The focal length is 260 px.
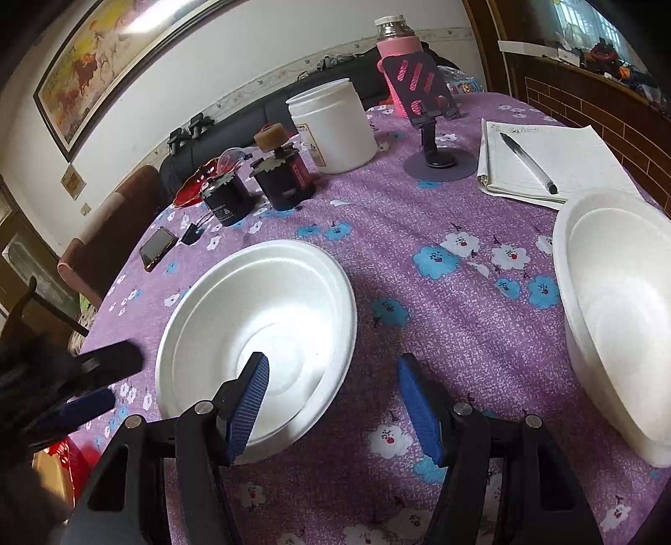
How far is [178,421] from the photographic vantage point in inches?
2.51

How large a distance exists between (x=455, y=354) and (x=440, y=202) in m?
0.133

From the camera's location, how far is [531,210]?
0.152 meters

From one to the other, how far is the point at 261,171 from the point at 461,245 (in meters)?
0.214

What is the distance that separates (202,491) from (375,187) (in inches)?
10.26

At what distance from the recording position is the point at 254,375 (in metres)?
0.098

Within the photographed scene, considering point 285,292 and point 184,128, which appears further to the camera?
point 184,128

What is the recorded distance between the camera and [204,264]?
0.281m

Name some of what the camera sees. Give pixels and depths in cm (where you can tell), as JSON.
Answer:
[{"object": "phone stand", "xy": [432, 138], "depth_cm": 22.9}, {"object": "pink bottle", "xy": [396, 45]}, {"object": "white tub", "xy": [333, 125], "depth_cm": 24.2}, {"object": "pen", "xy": [529, 164], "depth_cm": 16.9}]

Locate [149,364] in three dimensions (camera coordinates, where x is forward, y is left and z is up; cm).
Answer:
(21.1, 18.9, -7.8)

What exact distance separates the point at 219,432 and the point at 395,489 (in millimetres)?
85

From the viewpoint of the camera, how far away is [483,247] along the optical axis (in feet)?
0.500

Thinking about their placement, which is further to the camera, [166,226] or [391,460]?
[166,226]

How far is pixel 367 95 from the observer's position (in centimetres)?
100.4

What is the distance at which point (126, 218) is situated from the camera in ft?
3.724

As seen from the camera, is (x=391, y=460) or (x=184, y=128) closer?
(x=391, y=460)

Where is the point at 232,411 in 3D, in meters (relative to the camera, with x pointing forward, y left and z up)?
(0.074, 0.032, -0.040)

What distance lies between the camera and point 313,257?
0.461 feet
